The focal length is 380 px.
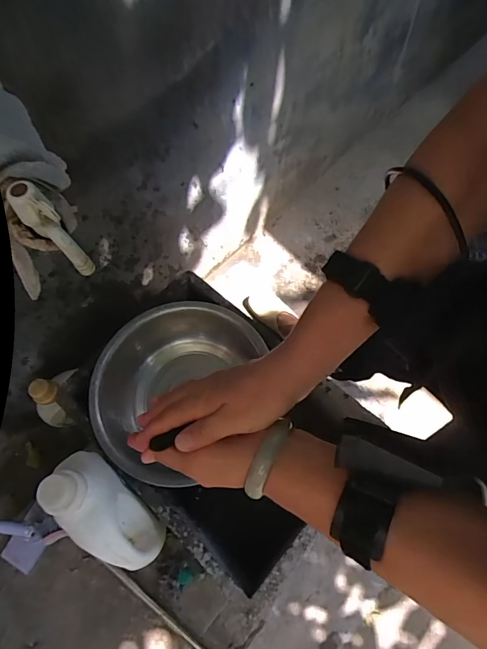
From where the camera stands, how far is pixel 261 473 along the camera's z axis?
31.7 centimetres

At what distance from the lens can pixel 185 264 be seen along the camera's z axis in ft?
3.980

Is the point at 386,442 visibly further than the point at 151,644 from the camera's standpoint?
No

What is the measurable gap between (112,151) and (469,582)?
779 mm

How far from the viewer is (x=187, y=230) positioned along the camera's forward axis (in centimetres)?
110.2

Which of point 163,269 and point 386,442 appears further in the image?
point 163,269

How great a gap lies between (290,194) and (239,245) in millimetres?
295

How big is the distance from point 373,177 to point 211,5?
1.145m

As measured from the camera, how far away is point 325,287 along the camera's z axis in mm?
306

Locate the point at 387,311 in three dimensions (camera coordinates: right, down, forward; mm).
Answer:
(138, -12, 369)

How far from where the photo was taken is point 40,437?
1175 mm

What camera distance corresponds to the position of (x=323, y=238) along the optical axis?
151.4cm

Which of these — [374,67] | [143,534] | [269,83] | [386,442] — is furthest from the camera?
[374,67]

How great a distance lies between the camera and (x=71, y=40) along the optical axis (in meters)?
0.565

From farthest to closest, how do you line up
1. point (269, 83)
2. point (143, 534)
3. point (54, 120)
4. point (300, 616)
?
point (300, 616) > point (269, 83) > point (143, 534) > point (54, 120)

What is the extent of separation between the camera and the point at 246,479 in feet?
1.062

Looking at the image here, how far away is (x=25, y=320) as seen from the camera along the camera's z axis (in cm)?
85.2

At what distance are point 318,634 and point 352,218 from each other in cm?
141.3

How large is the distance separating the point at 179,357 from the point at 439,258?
0.759m

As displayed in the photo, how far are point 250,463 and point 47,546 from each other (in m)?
0.855

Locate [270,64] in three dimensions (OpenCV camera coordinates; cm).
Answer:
(6.6, -62.6, 92.0)

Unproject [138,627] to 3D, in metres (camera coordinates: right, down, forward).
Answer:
(-0.229, 0.663, 0.839)

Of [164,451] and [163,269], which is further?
[163,269]
